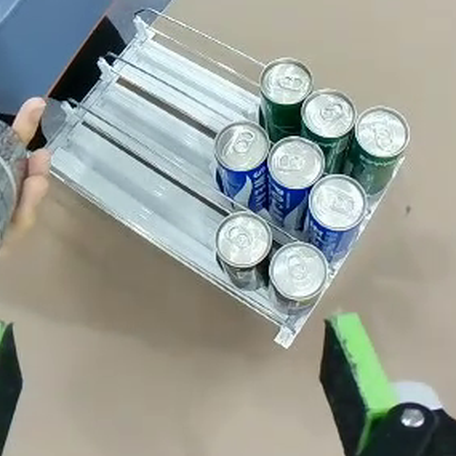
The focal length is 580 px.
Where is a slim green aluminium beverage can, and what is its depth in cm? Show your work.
Position in the image: (285, 82)
Edges: (261, 100), (303, 100)
Size in the image = 303 - 261 = 42 px
True size ≈ 4.0 cm
Distance from the camera = focal length · true size / size in the image = 580 · 4.0 / 42 = 55.2 cm
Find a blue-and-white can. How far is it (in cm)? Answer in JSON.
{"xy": [338, 202], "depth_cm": 48.9}
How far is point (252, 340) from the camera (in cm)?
58.9
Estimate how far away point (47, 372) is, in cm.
60.6
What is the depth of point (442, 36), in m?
0.696
